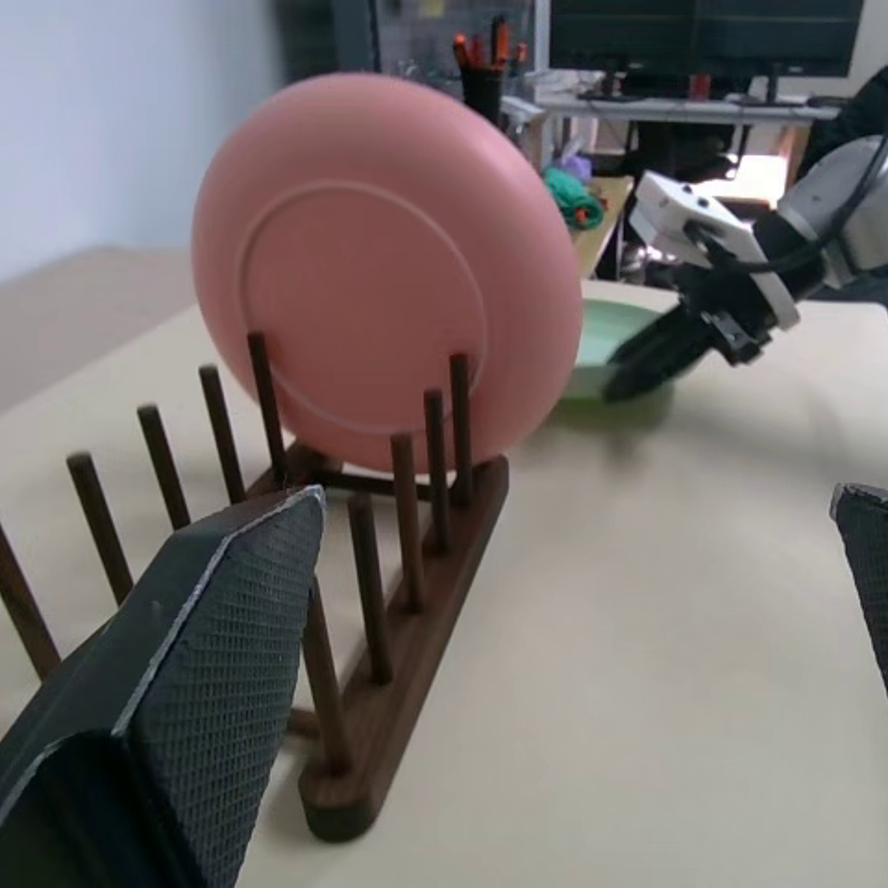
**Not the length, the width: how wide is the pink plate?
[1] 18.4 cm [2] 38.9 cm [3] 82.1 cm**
1

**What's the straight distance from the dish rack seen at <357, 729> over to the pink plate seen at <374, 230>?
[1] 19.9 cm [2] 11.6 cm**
1

